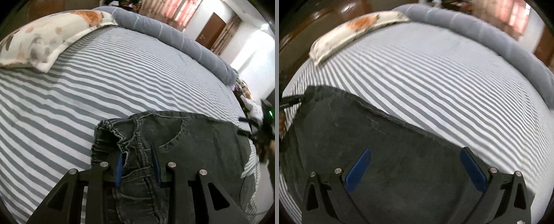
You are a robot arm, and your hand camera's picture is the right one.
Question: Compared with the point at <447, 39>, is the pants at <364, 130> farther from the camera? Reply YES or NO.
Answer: NO

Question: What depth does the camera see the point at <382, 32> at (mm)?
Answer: 410

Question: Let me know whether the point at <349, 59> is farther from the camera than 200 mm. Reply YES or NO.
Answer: YES

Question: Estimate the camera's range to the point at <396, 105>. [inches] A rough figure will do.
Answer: 8

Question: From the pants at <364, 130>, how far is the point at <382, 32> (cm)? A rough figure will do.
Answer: 53

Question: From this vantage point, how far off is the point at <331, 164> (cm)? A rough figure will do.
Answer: 14

